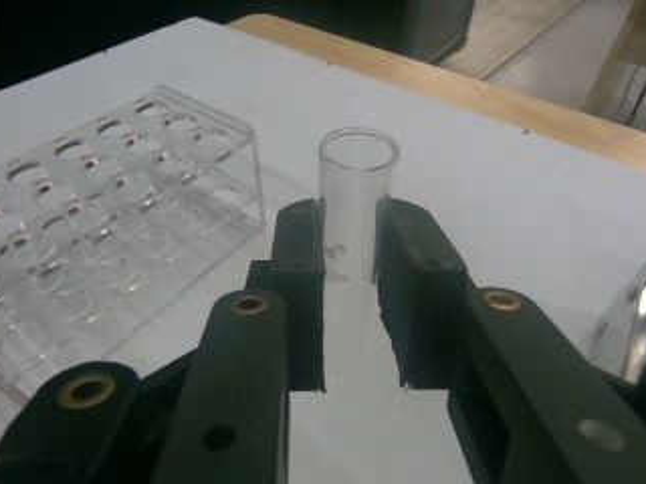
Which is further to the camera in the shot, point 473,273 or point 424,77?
point 424,77

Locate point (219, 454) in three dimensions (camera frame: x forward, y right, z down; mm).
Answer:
(47, -11, 23)

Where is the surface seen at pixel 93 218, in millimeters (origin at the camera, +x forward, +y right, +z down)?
(184, -97, -10)

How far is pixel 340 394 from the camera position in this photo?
0.203m

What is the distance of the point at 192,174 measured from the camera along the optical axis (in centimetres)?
20.6

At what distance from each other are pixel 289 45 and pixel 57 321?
428mm

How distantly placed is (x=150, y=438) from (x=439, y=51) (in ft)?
6.292

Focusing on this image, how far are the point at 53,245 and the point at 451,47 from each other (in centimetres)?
194.5

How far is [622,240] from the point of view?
0.274 metres

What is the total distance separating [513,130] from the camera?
1.172 ft

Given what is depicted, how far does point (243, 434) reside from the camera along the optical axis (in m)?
0.049

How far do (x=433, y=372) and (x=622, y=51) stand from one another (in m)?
1.543

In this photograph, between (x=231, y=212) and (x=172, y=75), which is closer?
(x=231, y=212)

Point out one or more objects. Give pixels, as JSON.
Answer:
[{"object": "clear open-topped glass tube", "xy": [356, 202]}]

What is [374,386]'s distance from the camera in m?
0.206

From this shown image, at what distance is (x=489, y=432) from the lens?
0.069 metres

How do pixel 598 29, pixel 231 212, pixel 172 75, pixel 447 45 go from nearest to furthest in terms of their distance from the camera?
1. pixel 231 212
2. pixel 172 75
3. pixel 447 45
4. pixel 598 29

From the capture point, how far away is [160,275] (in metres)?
0.231
